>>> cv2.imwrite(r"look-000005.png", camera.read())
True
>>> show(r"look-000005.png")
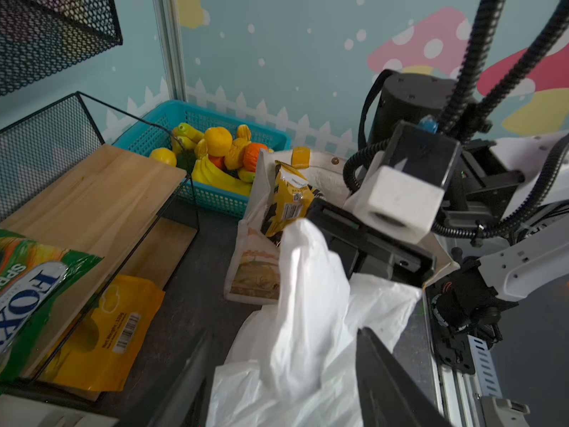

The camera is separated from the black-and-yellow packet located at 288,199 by 0.372 metres.
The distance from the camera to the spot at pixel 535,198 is 0.172 metres.
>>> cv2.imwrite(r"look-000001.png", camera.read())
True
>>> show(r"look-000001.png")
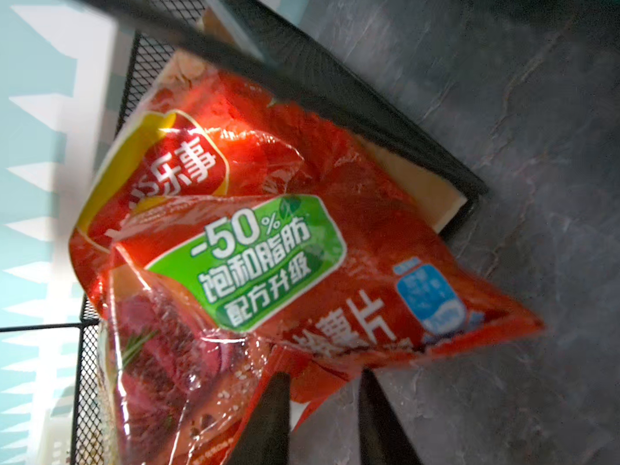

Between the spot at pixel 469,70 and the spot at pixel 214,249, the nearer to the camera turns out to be the spot at pixel 214,249.
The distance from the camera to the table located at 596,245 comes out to 0.083 metres.
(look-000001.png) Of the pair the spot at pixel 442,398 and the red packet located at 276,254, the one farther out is the spot at pixel 442,398.
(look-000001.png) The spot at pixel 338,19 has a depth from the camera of 0.180 metres.
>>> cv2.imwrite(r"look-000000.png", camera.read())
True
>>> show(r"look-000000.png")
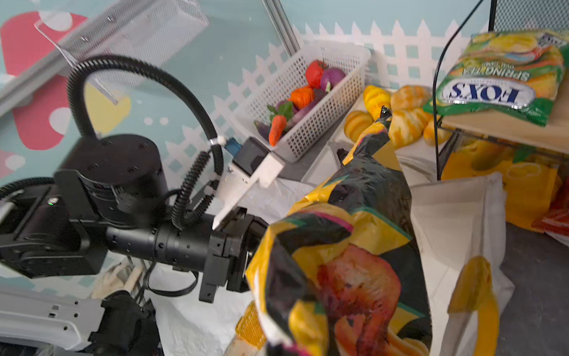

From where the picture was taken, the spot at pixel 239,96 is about 0.829 metres away.
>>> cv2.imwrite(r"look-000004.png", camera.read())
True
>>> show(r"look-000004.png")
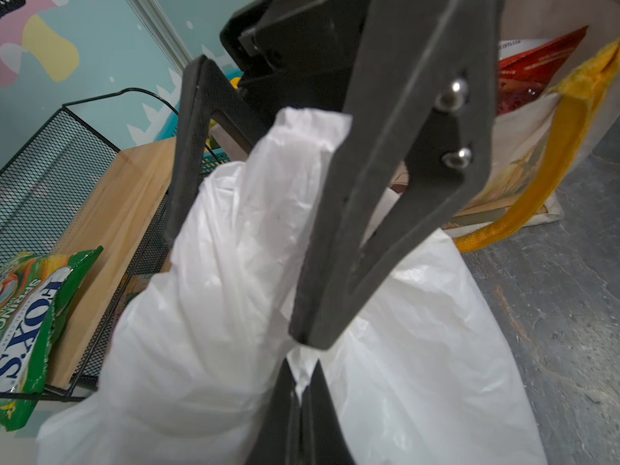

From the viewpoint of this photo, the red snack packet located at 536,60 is 0.203 metres away.
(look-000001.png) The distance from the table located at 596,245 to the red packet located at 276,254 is 0.095 metres.
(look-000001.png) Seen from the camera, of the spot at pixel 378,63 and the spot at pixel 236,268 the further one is the spot at pixel 378,63.
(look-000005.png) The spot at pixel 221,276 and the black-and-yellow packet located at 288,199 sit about 0.218 metres from each other.
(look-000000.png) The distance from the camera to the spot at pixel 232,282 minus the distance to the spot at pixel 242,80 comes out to -0.542 metres.
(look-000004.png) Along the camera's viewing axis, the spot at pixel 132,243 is 0.268 metres out.
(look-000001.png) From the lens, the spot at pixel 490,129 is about 0.107 metres away.
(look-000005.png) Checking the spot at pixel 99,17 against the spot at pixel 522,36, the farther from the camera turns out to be the spot at pixel 522,36.
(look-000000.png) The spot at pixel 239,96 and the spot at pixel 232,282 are 0.654 metres apart.
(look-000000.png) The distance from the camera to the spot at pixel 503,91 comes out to 0.277 metres.
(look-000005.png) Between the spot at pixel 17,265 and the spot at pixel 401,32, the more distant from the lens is the spot at pixel 401,32.
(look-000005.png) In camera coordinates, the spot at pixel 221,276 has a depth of 0.478 metres.
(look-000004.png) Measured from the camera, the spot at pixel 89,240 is 0.298 metres away.
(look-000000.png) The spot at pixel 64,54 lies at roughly 0.538 metres from the camera.
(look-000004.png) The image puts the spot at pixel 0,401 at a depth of 0.191 metres.
